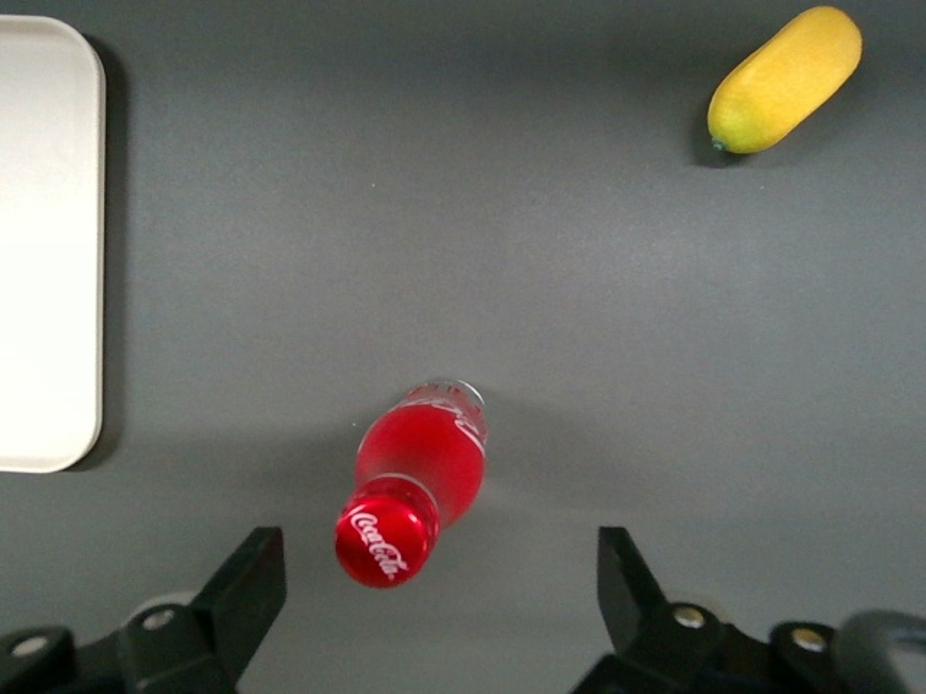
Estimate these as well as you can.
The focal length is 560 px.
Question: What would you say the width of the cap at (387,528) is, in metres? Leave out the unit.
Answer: 0.025

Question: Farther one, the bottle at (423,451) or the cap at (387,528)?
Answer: bottle

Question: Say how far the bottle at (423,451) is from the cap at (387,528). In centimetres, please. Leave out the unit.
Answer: 4.6

